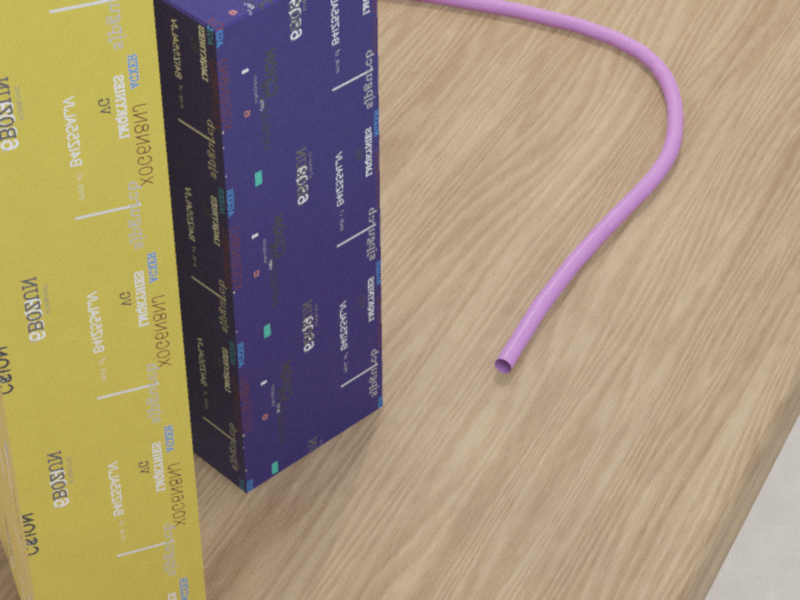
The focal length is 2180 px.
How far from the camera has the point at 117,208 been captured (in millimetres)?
607

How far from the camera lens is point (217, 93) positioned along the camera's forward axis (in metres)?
0.67

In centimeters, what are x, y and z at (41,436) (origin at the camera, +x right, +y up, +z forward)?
(-10.6, -4.0, 64.7)

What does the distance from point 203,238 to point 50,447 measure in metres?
0.10

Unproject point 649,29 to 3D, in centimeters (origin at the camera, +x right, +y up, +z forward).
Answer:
(11.6, 12.6, 101.9)

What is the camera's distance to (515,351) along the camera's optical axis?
83.2 cm

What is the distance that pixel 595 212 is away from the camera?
91.0 cm

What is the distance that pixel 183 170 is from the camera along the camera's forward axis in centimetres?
71.0

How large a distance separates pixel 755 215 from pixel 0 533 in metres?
0.34

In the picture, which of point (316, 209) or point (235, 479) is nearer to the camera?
point (316, 209)

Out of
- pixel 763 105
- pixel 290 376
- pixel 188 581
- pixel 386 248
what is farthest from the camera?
pixel 763 105

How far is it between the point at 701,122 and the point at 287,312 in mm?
285

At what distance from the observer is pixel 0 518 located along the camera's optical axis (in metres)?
0.74

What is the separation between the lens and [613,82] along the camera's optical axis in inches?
38.78

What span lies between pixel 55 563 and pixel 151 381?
7.4 centimetres

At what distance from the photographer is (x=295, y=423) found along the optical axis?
30.79 inches

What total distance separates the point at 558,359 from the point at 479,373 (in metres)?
0.03

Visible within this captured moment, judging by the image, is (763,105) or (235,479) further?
(763,105)

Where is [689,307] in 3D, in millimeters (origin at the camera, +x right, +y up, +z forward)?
(114, -3, 862)

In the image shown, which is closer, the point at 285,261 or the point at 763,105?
the point at 285,261

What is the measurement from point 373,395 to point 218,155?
0.499 feet

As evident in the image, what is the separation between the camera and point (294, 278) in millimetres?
742

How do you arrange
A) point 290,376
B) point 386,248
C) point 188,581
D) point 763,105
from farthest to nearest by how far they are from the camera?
1. point 763,105
2. point 386,248
3. point 290,376
4. point 188,581
